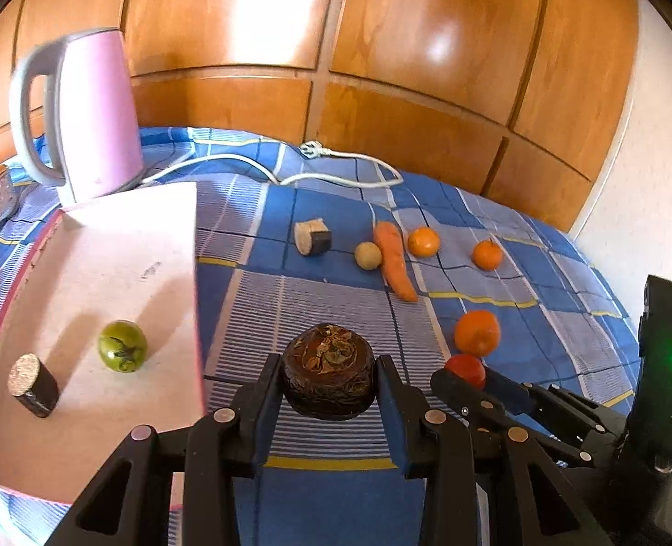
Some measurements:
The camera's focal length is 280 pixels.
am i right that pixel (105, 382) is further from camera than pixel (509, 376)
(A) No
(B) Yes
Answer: (A) No
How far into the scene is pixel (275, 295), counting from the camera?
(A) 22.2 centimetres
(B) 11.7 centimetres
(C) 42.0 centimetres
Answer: (A) 22.2 centimetres
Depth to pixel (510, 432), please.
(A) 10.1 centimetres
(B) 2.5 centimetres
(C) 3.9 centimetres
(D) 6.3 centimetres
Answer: (D) 6.3 centimetres
